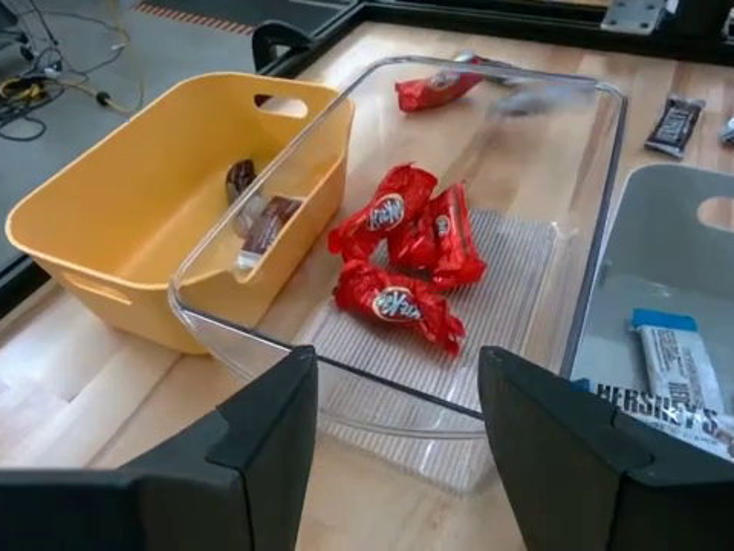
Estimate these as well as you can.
| the yellow basket near [130, 230] distance to camera | 346 millimeters. |
| farther from viewpoint the surface at [594, 409] vs the surface at [118, 355] | The surface at [118, 355]. |
| camera range gap the surface at [653, 363] over the surface at [419, 403] | 105 millimeters. |
| real distance the surface at [653, 363] to the yellow basket near [130, 230] | 338 millimeters. |
| d(the surface at [594, 409], the surface at [419, 403]) | 86 millimeters. |
